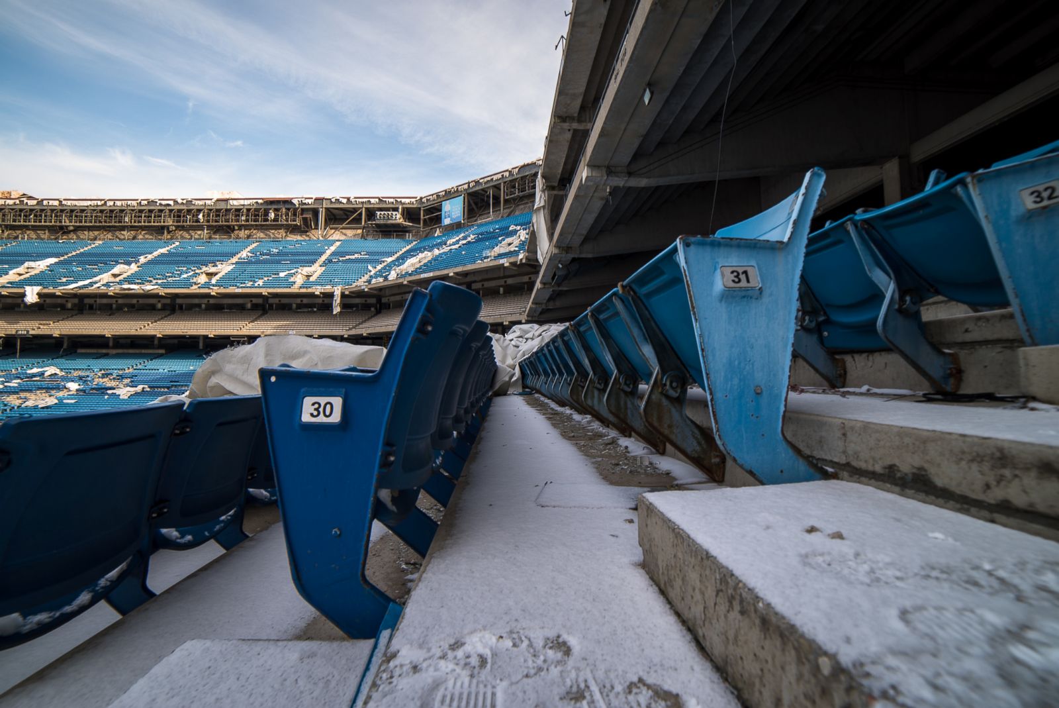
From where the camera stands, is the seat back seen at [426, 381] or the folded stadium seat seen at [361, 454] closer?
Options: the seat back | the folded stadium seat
the folded stadium seat
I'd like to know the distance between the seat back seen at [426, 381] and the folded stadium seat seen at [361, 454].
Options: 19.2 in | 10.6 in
10.6 in
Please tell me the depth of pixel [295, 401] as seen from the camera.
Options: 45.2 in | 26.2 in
45.2 in
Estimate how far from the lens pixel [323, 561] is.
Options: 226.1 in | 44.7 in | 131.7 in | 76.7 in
44.7 in
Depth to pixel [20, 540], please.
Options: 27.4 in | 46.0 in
46.0 in
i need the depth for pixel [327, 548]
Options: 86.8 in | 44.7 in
44.7 in
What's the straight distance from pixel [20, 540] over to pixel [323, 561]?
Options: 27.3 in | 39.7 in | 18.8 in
27.3 in
